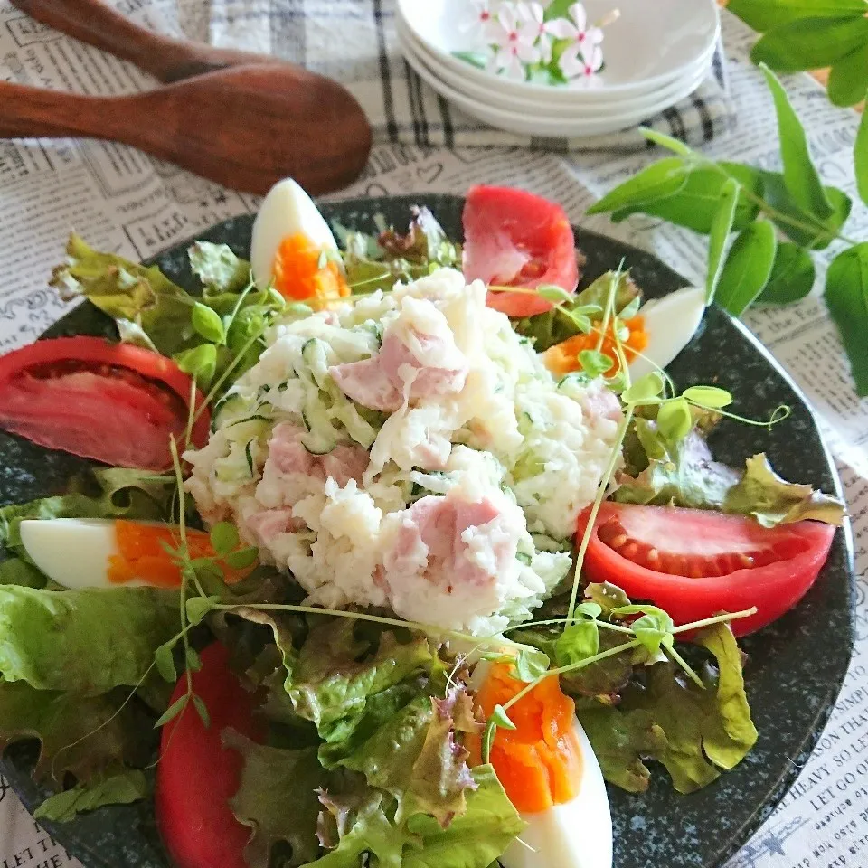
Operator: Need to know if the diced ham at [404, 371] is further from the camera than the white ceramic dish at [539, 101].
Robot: No
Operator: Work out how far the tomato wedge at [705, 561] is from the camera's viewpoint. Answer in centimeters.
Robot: 32.0 cm
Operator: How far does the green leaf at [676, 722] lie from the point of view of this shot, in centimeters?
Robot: 30.4 cm
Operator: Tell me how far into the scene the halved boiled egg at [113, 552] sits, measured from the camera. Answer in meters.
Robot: 0.320 m
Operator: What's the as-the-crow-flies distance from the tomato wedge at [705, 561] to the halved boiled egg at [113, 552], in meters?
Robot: 0.142 m
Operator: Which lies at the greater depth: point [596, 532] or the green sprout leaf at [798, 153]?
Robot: The green sprout leaf at [798, 153]
